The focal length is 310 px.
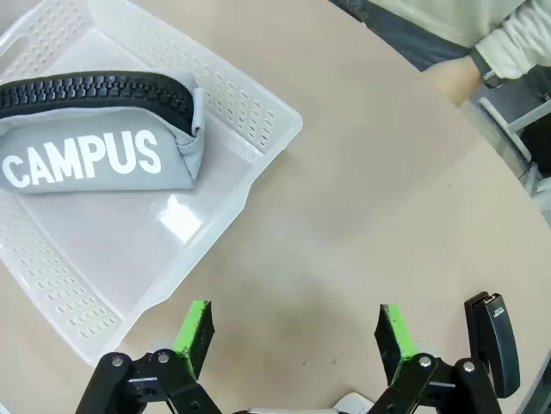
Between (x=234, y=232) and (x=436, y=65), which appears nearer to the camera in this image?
(x=234, y=232)

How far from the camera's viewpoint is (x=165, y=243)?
0.816ft

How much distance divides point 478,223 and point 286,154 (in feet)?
0.732

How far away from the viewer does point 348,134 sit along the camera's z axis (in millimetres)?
287

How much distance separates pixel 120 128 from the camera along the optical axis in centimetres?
18.8

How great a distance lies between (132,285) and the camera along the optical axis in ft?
0.782

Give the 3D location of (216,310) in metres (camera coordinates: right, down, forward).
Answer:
(-0.049, 0.080, 0.245)

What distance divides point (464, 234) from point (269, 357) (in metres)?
0.232

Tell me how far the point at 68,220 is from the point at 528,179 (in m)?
1.643

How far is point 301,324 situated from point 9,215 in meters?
0.275

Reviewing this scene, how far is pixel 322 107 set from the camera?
288 mm

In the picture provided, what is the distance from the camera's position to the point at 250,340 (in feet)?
0.800

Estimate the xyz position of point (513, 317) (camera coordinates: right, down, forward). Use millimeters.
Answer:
(286, 125, 280)

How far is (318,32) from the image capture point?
0.306 m

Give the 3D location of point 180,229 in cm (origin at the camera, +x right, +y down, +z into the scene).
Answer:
(-8.0, 1.4, 25.2)

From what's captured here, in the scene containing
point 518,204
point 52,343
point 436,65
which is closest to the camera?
point 52,343

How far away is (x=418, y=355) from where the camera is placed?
0.301 ft

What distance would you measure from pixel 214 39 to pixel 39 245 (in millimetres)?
263

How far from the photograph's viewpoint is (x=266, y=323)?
248 mm

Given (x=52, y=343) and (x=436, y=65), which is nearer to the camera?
(x=52, y=343)

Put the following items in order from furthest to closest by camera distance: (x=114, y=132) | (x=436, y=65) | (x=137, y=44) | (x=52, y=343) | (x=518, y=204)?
1. (x=436, y=65)
2. (x=518, y=204)
3. (x=137, y=44)
4. (x=52, y=343)
5. (x=114, y=132)

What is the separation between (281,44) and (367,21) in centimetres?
17.3

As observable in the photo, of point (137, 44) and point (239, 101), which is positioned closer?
point (239, 101)
